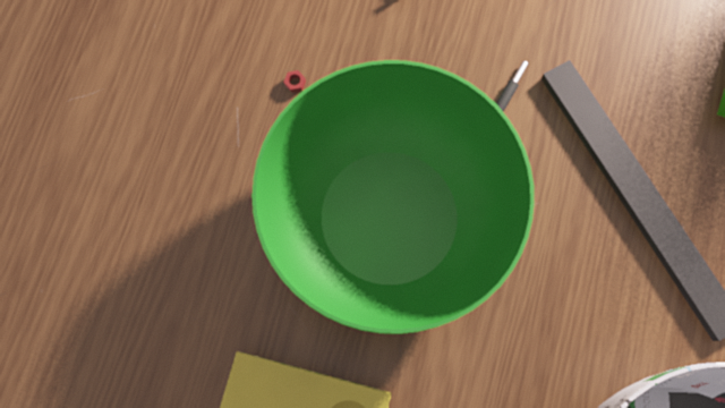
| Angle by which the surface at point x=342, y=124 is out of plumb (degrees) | 34 |
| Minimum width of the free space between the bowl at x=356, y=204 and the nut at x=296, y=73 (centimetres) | 4.4 |
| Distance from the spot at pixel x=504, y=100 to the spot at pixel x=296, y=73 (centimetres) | 14.2 |
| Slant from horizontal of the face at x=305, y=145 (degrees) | 60 |
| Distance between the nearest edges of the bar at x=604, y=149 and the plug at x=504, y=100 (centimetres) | 1.2 |
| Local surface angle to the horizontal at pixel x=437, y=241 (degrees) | 0 |
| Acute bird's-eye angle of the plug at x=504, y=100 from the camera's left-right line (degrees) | 60 |
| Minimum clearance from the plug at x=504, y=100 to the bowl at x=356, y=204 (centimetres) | 4.0 |
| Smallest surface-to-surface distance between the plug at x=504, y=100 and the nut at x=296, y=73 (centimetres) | 12.9 |
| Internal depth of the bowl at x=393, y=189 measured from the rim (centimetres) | 6.9 |
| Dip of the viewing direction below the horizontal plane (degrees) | 76 |
